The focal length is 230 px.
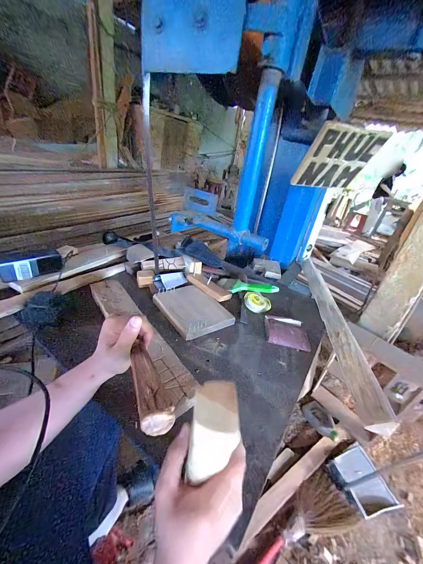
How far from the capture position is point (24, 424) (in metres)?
0.350

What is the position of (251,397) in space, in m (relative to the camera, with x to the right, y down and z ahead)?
(0.074, 0.215, 0.423)

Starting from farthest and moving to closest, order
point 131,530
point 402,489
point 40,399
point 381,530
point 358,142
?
point 402,489 → point 381,530 → point 131,530 → point 358,142 → point 40,399

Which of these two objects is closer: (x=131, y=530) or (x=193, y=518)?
(x=193, y=518)

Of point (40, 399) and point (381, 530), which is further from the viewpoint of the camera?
point (381, 530)

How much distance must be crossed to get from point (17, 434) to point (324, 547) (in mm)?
1090

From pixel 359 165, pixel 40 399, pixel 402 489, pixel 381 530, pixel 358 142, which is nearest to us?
pixel 40 399

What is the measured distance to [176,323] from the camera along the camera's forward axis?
1.722 feet

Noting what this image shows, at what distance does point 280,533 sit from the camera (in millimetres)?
800

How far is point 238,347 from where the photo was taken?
528 millimetres

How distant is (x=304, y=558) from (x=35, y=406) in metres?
1.028

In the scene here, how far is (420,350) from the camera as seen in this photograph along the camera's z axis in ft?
3.582

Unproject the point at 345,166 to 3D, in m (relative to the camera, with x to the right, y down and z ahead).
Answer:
(0.331, -0.285, 0.563)

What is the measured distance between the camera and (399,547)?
0.851 metres

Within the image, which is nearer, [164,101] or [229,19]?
[229,19]

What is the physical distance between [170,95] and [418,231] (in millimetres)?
1016

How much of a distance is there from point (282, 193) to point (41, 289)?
0.833m

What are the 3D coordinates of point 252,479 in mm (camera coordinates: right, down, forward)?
(57, 275, 317)

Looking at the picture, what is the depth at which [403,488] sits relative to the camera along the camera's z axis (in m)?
1.013

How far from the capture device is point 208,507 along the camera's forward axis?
0.711ft

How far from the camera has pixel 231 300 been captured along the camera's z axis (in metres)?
0.666

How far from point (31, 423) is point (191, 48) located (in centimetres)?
60.4

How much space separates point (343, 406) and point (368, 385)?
1.026 meters
